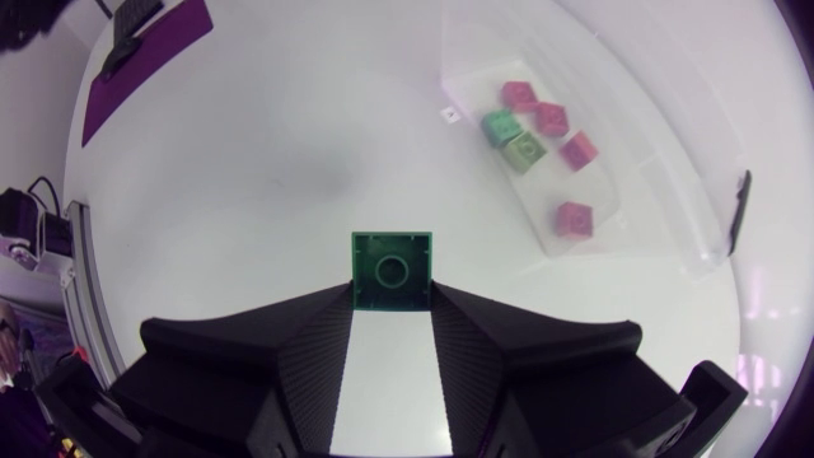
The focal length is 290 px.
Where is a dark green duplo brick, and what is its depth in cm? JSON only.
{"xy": [392, 270], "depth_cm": 10.7}
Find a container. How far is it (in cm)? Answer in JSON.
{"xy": [636, 180], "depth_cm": 10.6}
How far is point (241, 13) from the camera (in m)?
0.348
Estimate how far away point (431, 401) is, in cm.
21.3
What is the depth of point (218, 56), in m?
0.318
